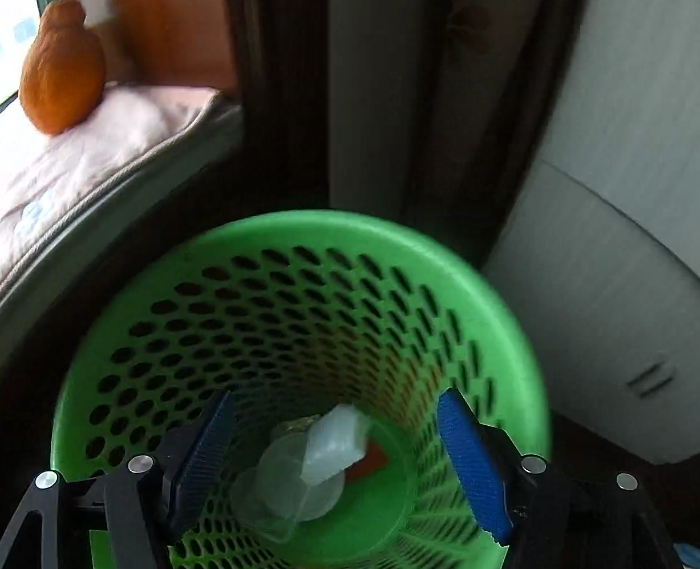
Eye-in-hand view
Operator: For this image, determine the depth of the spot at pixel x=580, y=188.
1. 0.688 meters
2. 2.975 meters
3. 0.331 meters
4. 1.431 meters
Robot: 3
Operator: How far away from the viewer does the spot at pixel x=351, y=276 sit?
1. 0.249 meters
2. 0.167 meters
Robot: 1
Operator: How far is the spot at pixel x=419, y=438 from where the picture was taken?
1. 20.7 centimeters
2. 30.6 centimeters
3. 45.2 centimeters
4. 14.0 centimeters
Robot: 2
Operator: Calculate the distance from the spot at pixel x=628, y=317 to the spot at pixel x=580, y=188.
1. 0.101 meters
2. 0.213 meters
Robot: 2
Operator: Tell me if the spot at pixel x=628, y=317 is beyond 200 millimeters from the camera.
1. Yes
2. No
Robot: 1
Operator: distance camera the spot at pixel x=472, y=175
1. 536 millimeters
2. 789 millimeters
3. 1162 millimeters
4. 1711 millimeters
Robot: 1
